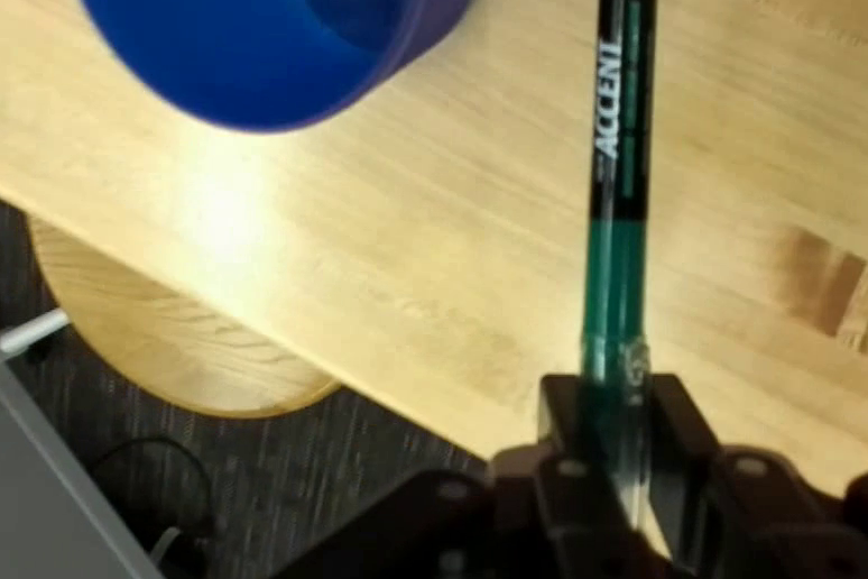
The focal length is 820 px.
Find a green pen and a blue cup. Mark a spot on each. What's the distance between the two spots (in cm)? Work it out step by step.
Green pen: pixel (613, 339), depth ≈ 15.2 cm
Blue cup: pixel (259, 27), depth ≈ 23.6 cm
Gap across the image ≈ 12.5 cm
Depth gap = 23.6 - 15.2 = 8.4 cm
Total distance = √(gap across the image² + depth gap²) = √(12.5² + 8.4²) = 15.1 cm
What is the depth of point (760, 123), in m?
0.246
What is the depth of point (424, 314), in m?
0.300
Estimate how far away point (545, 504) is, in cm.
11.7
